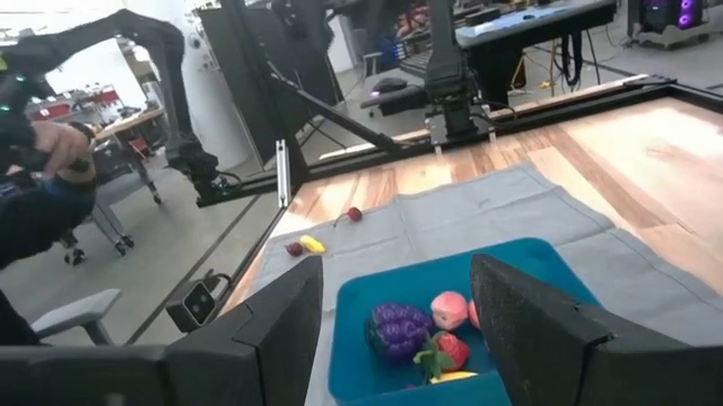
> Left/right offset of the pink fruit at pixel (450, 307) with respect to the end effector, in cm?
The TCP must translate sideways to align with the pink fruit at pixel (450, 307), by 6.2 cm to the right.
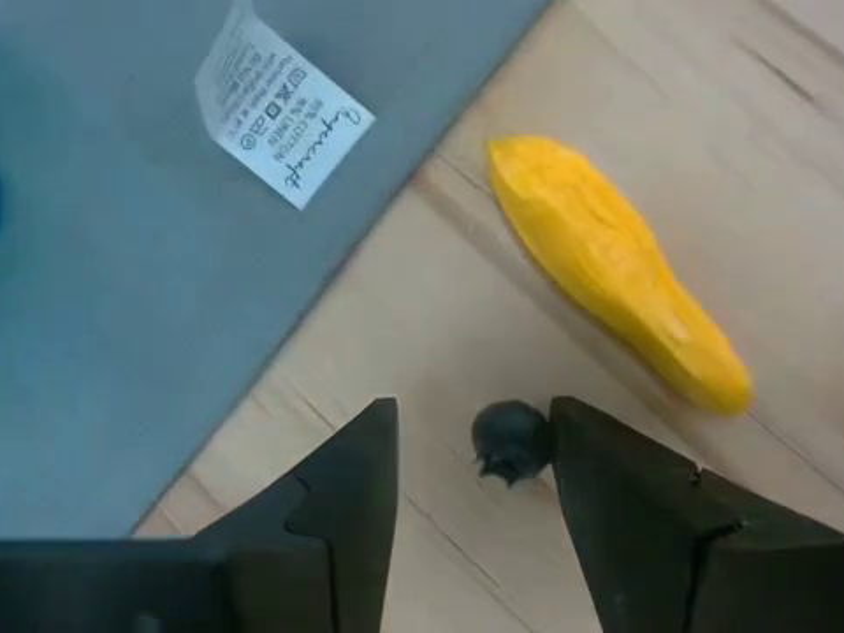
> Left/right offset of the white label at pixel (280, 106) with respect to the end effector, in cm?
The TCP must translate sideways to align with the white label at pixel (280, 106), by 4.1 cm to the left.
